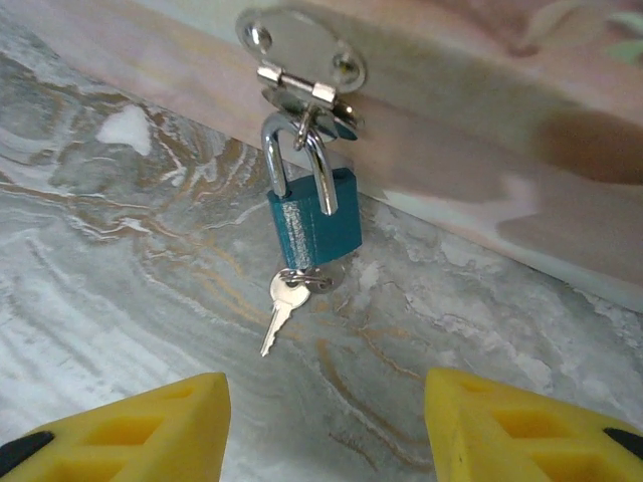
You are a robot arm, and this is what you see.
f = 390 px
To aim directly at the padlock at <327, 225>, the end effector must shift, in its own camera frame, up.
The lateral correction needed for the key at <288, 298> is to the left.
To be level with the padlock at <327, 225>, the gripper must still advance 35 mm.
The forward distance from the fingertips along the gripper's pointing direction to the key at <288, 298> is 42 mm.
